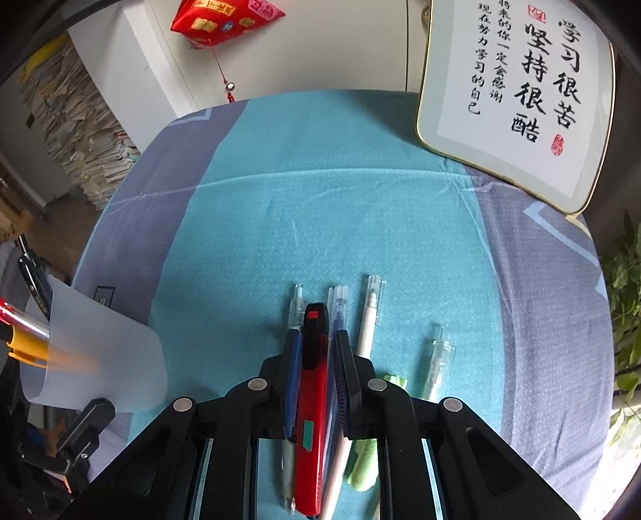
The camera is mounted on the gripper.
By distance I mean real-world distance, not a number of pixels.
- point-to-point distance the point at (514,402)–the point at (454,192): 0.157m
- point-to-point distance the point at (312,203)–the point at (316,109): 0.152m
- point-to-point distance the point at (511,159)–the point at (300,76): 0.456m
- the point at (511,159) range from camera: 0.156m
